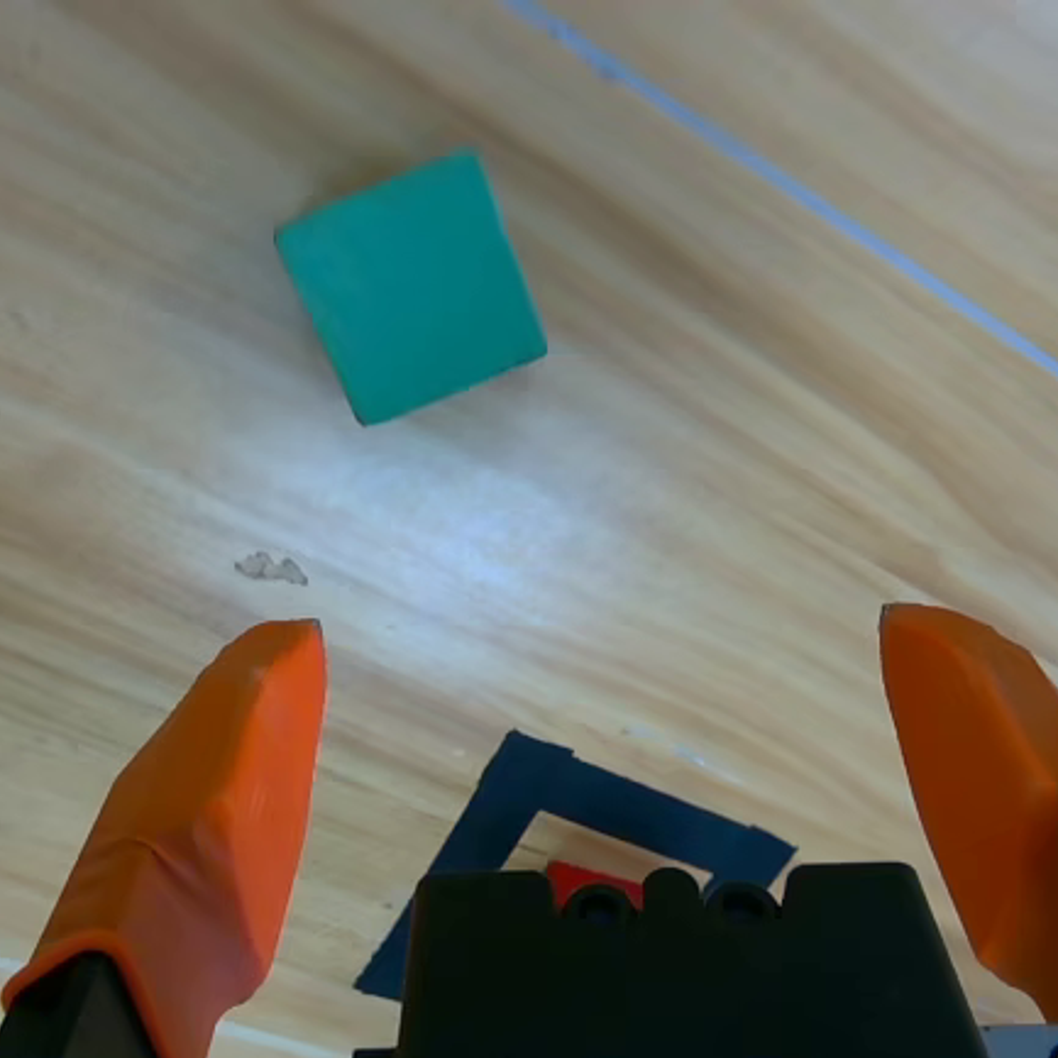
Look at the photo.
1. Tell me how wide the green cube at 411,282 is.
3.9 cm
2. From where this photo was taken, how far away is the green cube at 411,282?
17.9 cm
